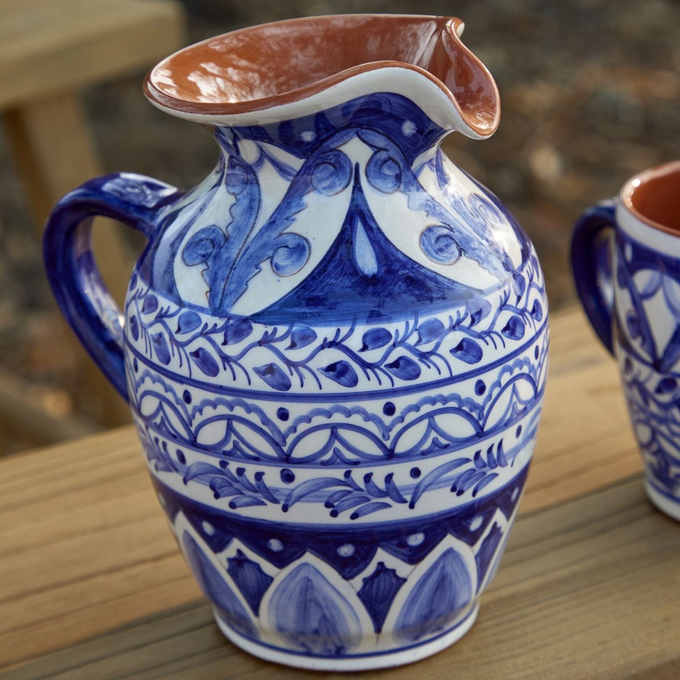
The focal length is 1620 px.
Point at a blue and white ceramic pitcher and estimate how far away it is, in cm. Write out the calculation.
Position in the image: (326, 339)
Edges: (297, 24), (354, 667)
Apparent size = √((354 - 297)² + (667 - 24)²) = 646 px
Real size ≈ 21.9 cm
Distance = focal length · real size / apparent size = 1620 · 21.9 / 646 = 54.9 cm
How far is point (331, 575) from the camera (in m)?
0.569
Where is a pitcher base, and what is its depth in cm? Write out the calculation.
Position in the image: (351, 659)
Edges: (231, 641), (472, 625)
Apparent size = √((472 - 231)² + (641 - 625)²) = 242 px
Real size ≈ 9.0 cm
Distance = focal length · real size / apparent size = 1620 · 9.0 / 242 = 60.2 cm
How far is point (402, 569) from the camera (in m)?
0.571
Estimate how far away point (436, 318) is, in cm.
53.7
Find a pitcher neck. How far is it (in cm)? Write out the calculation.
Position in the image: (339, 131)
Edges: (217, 141), (449, 131)
Apparent size = √((449 - 217)² + (141 - 131)²) = 232 px
Real size ≈ 7.7 cm
Distance = focal length · real size / apparent size = 1620 · 7.7 / 232 = 53.8 cm
